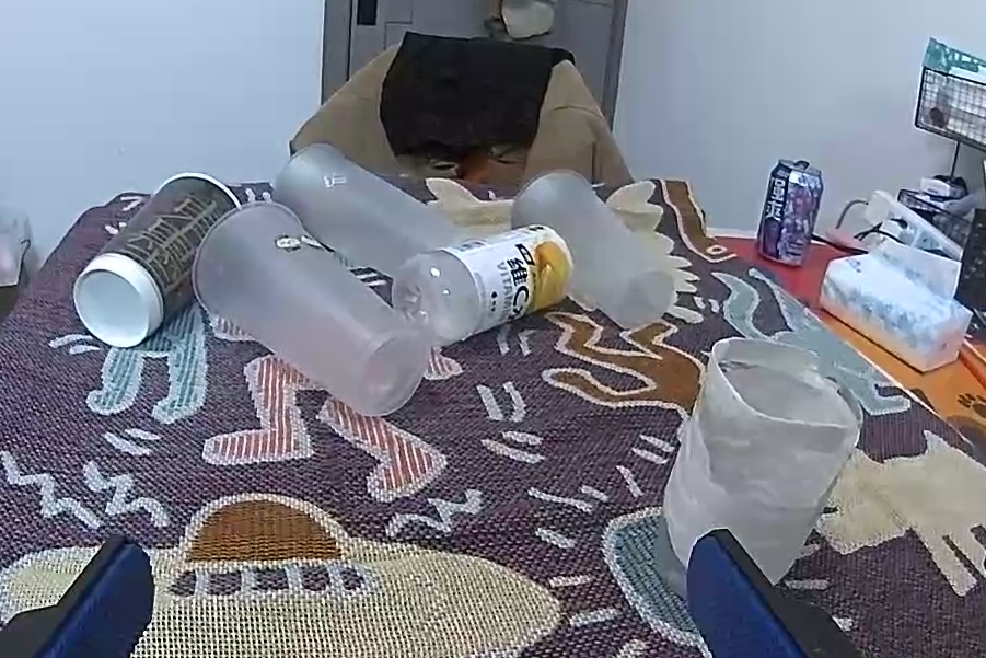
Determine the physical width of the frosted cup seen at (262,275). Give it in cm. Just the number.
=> 6.8
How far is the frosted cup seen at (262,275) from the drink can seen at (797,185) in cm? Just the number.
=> 58.8
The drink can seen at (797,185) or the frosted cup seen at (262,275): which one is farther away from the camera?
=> drink can
